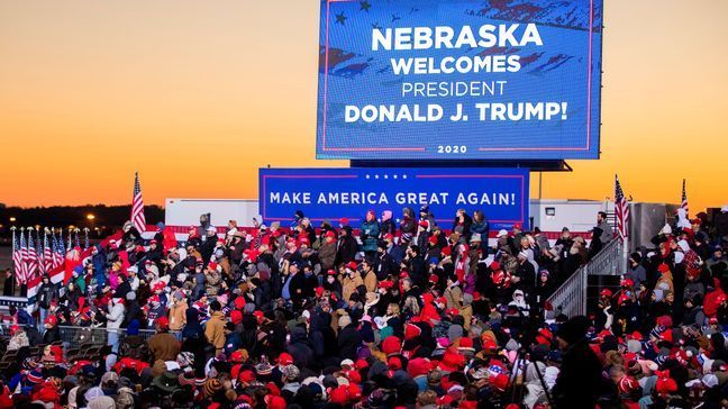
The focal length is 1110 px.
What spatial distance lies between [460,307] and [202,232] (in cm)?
848

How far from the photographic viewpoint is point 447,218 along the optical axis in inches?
1005

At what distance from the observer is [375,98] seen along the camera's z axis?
2614 centimetres

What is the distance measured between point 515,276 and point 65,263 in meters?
11.5

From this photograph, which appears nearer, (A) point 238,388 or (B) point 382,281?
(A) point 238,388

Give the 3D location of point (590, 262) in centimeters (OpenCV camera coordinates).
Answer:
(428, 109, 2105)

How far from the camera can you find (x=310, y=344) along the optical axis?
17.0 m

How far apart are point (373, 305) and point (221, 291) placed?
3.84m

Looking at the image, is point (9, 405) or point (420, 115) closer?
point (9, 405)

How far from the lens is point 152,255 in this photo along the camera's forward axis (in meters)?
24.8

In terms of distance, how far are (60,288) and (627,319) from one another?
13.5 meters

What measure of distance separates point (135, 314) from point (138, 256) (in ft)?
11.6

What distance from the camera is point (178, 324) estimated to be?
20969mm

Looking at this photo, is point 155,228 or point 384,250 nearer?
point 384,250

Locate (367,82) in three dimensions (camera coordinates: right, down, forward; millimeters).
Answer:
(93, -2870, 26219)

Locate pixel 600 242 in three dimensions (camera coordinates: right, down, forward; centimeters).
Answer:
(473, 75, 2227)

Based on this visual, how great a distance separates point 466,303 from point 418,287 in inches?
47.3

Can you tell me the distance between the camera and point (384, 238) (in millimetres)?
22828

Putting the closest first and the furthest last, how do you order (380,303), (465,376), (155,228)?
1. (465,376)
2. (380,303)
3. (155,228)

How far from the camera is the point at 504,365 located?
14750mm

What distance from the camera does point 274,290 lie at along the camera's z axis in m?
21.8

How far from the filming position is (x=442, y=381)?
1416 cm

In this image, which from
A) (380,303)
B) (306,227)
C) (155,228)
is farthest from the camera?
(155,228)
